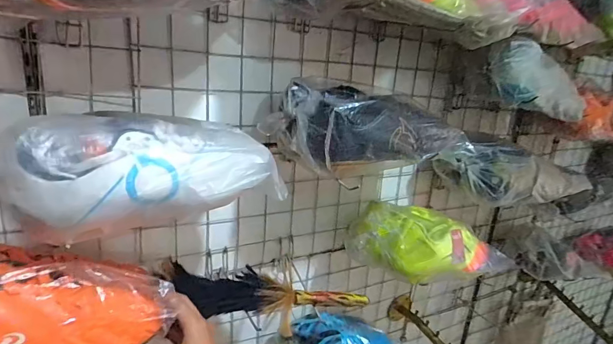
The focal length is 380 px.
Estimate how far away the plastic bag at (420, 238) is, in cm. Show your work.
Opposite edges: (365, 206), (513, 268)
True span ≈ 28.1 cm
Span in pixels = √((513 - 365)² + (268 - 206)²) = 160 px
Distance from the camera = focal length × true span / span in pixels = 380 × 28.1 / 160 = 66.7 cm
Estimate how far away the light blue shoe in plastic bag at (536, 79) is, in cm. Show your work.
Opposite edges: (488, 74), (584, 101)
True span ≈ 17.3 cm
Span in pixels = √((584 - 488)² + (101 - 74)²) = 100 px
Distance from the camera = focal length × true span / span in pixels = 380 × 17.3 / 100 = 65.7 cm
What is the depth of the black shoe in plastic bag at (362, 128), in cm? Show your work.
Opposite edges: (280, 107), (467, 141)
True span ≈ 27.3 cm
Span in pixels = √((467 - 280)² + (141 - 107)²) = 190 px
Distance from the camera = focal length × true span / span in pixels = 380 × 27.3 / 190 = 54.6 cm
